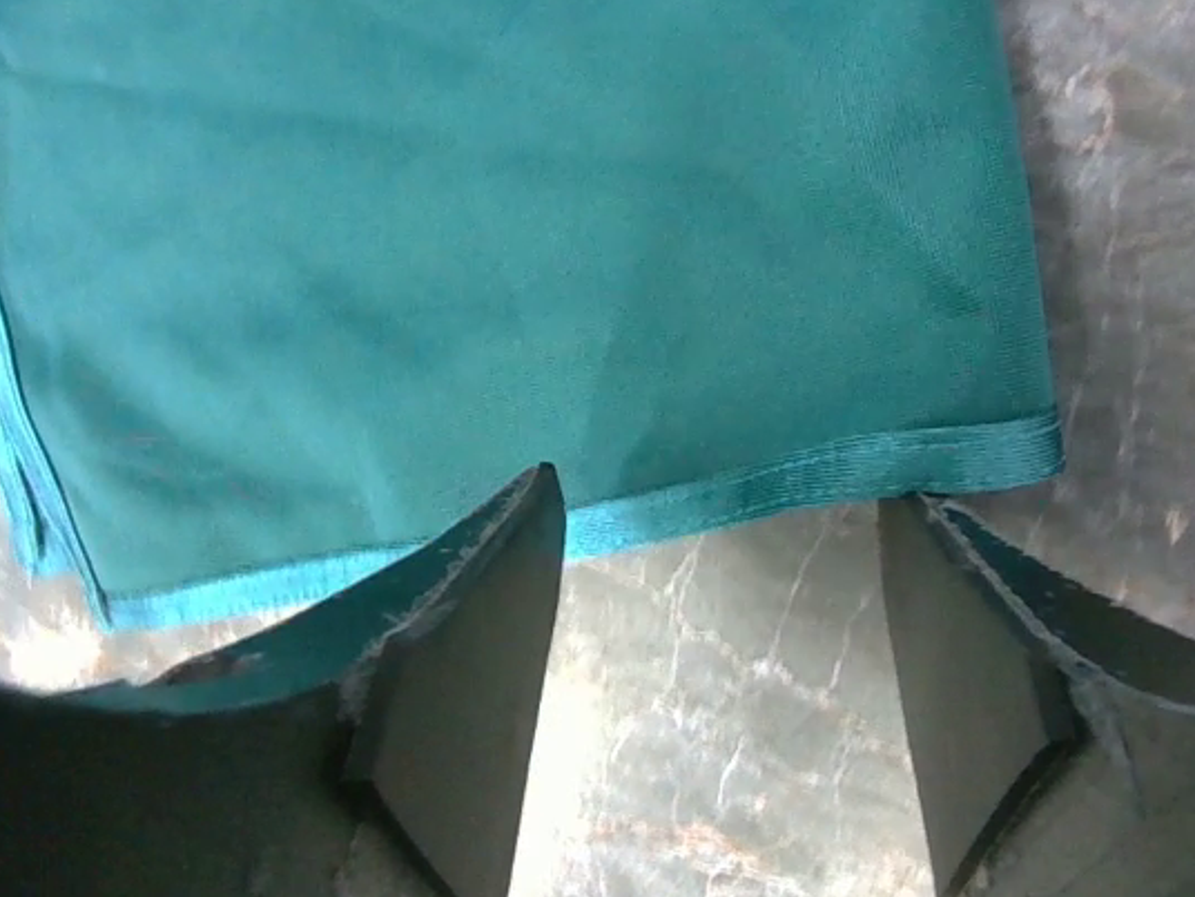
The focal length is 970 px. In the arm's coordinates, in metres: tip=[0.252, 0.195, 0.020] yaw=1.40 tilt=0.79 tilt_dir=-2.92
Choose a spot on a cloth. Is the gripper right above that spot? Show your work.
Cloth: at (462, 161)
Where the gripper would land: (740, 472)
Offset right in the image ≈ -0.053 m
Offset up in the image ≈ 0.051 m
Image right, in the arm's axes = (cos(yaw), sin(yaw)) = (cos(1.40), sin(1.40)) = (0.170, 0.985)
Image up, in the arm's axes = (-sin(yaw), cos(yaw)) = (-0.985, 0.170)
Move = offset right × image right + offset up × image up = -0.053 × (0.170, 0.985) + 0.051 × (-0.985, 0.170) = (-0.059, -0.044) m
Goal = tip + move = (0.252, 0.195) + (-0.059, -0.044) = (0.193, 0.151) m
Distance to move = √((-0.059)² + (-0.044)²) = 0.074 m
Lined up (within 0.02 m)? 0.074 ≥ 0.02, so no
